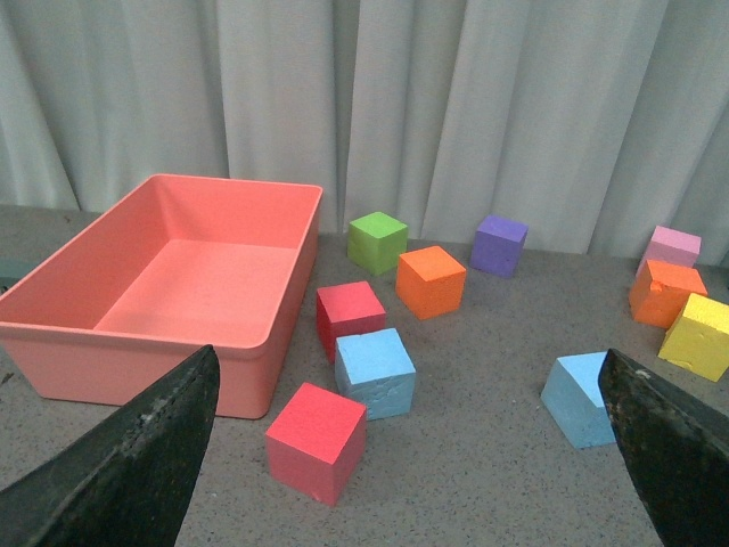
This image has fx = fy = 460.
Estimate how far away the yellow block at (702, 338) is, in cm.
51.0
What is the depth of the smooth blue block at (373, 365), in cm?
43.3
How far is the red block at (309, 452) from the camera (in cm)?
36.5
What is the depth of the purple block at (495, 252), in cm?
64.9
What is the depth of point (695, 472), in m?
0.07
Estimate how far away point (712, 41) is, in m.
0.55
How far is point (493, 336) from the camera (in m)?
0.54
